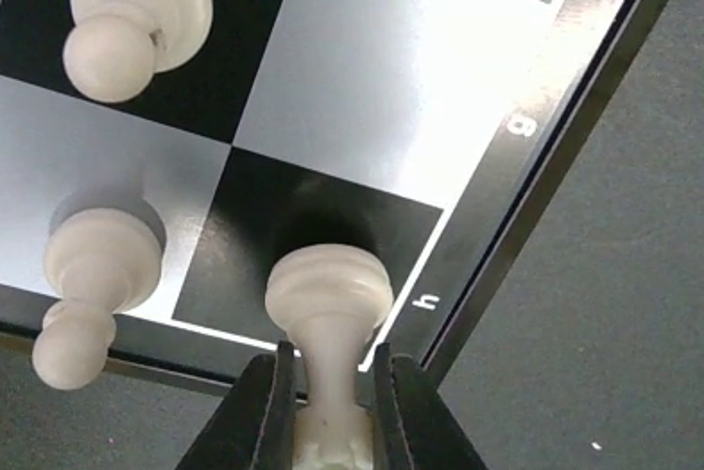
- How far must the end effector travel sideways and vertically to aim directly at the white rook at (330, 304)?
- Adjust 0.001 m to the left and 0.011 m up.
